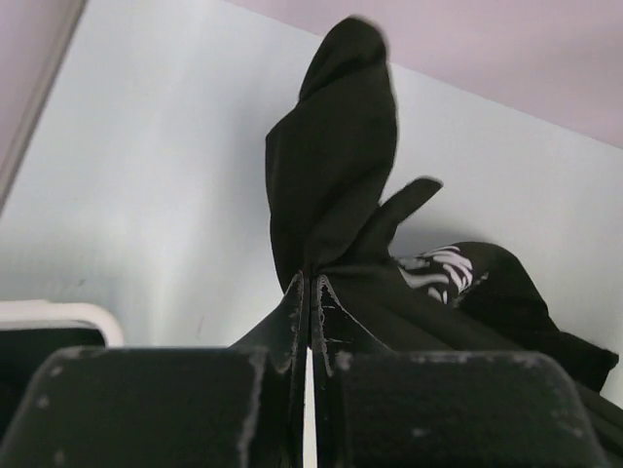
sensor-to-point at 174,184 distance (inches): 17.3
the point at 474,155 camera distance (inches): 19.5
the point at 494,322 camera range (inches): 17.4
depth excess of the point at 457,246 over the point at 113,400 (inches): 15.9
